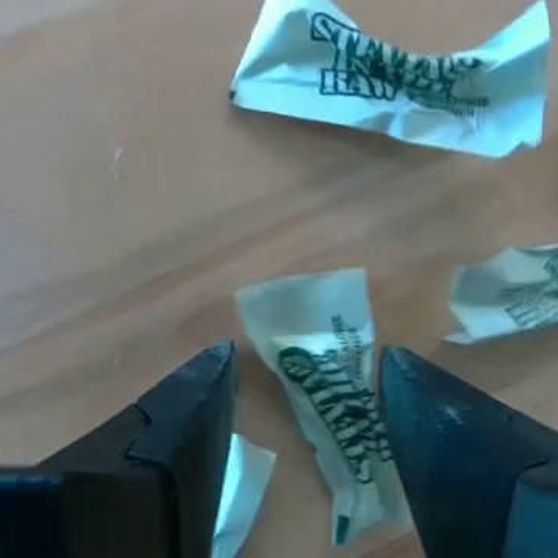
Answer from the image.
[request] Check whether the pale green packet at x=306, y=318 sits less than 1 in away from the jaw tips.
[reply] yes
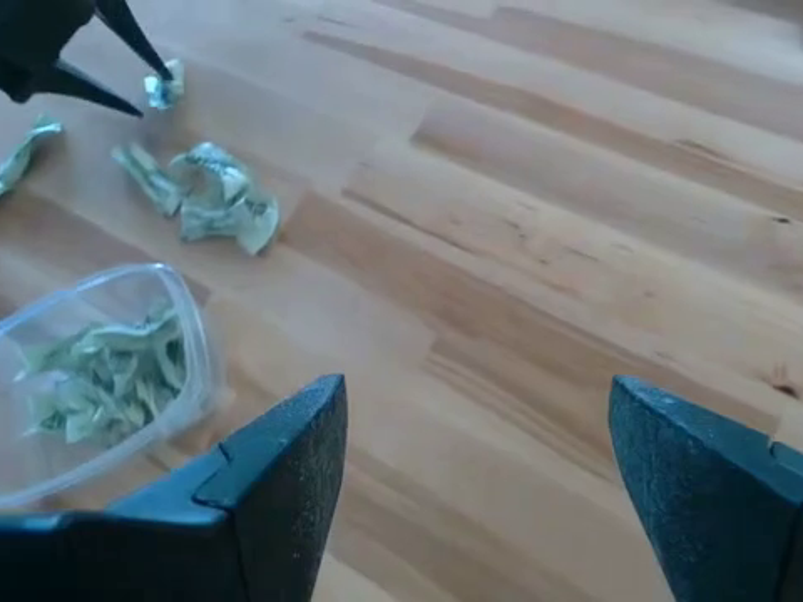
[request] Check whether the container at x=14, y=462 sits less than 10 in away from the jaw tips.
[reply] no
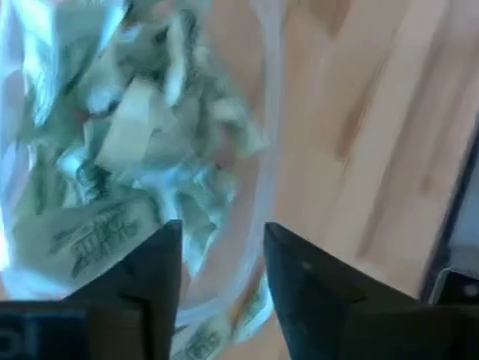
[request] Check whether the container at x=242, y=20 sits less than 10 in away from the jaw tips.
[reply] yes
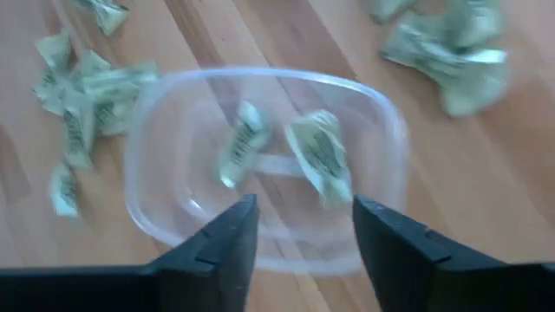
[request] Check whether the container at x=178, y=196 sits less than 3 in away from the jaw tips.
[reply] no
